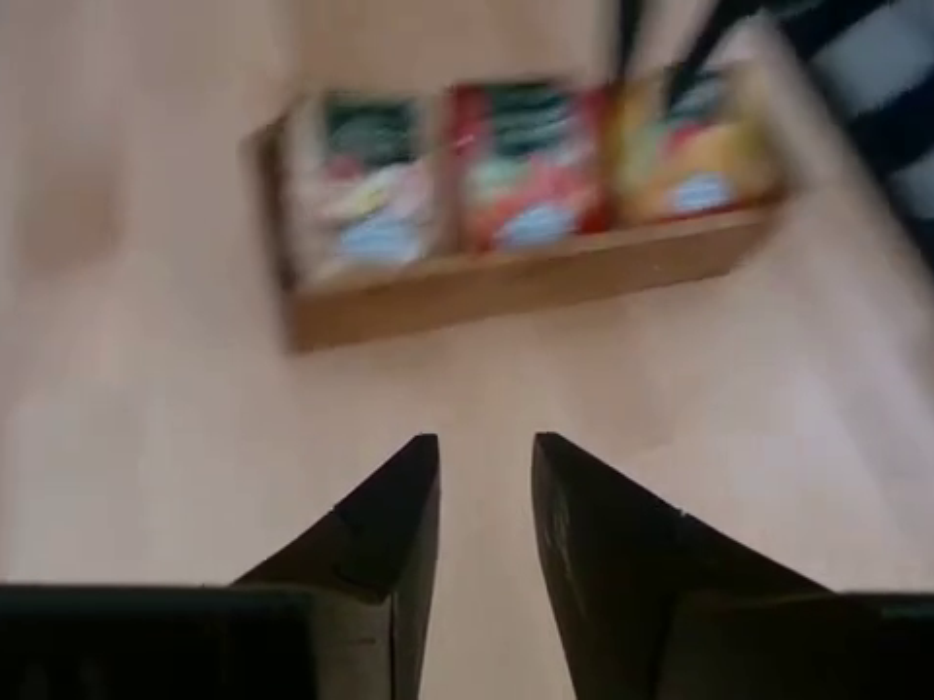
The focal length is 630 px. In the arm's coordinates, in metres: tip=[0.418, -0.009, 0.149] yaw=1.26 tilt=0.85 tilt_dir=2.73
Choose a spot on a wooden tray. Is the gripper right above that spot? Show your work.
Wooden tray: at (458, 288)
Where the gripper would land: (412, 593)
Error right in the picture ≈ 0.015 m
Error up in the picture ≈ 0.120 m
Picture right, in the arm's axes = (cos(yaw), sin(yaw)) = (cos(1.26), sin(1.26)) = (0.306, 0.952)
Picture up, in the arm's axes = (-sin(yaw), cos(yaw)) = (-0.952, 0.306)
Move = error right · picture right + error up · picture up = 0.015 · (0.306, 0.952) + 0.120 · (-0.952, 0.306) = (-0.110, 0.051) m
Goal = tip + move = (0.418, -0.009) + (-0.110, 0.051) = (0.308, 0.042) m
Length of the move = √((-0.110)² + 0.051²) = 0.121 m
Lined up (within 0.02 m)? 0.121 ≥ 0.02, so no
